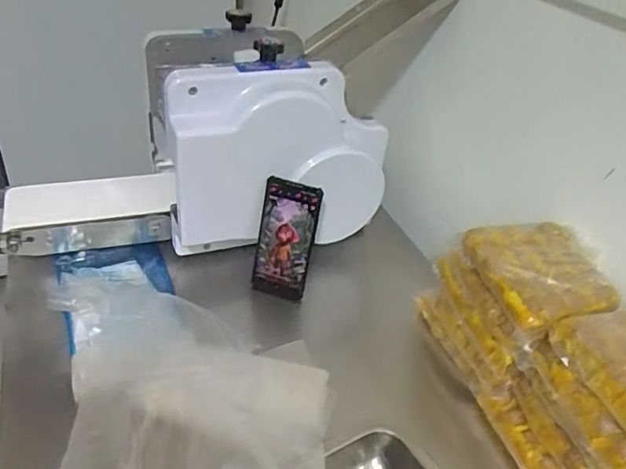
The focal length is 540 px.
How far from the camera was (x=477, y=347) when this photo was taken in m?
0.628

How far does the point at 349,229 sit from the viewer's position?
795mm

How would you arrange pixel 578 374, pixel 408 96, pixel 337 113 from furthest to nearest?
pixel 408 96, pixel 337 113, pixel 578 374

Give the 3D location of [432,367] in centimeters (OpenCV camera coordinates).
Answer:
(16.3, 18.2, 74.7)

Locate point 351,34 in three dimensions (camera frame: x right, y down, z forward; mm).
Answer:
(57, -300, 810)

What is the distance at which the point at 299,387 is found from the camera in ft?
2.014

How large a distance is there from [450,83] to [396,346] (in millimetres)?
417

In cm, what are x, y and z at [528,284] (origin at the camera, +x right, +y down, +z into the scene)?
(22.5, 5.2, 57.7)

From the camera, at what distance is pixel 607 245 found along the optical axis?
60.9 centimetres

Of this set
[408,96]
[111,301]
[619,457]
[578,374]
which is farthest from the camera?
[408,96]

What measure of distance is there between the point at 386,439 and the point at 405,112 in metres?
0.584

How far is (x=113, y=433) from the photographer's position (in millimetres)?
550

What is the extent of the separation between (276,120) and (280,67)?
6.5 centimetres

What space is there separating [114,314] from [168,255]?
180 millimetres

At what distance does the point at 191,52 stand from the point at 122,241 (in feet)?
0.947

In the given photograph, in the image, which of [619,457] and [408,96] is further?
[408,96]

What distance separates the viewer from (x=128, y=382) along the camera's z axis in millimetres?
577

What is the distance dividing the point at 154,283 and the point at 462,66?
0.558 meters

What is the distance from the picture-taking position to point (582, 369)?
514 millimetres

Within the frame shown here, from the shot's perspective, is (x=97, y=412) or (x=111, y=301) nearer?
(x=97, y=412)

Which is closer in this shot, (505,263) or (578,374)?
(578,374)

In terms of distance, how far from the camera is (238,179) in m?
0.764

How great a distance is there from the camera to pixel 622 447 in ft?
1.536
